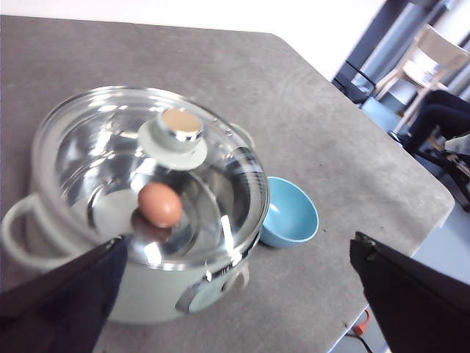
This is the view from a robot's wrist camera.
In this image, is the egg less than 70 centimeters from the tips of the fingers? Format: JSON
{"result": true}
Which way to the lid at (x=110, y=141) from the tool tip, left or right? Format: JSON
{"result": "left"}
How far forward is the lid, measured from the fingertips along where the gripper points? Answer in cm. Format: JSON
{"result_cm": 27.0}
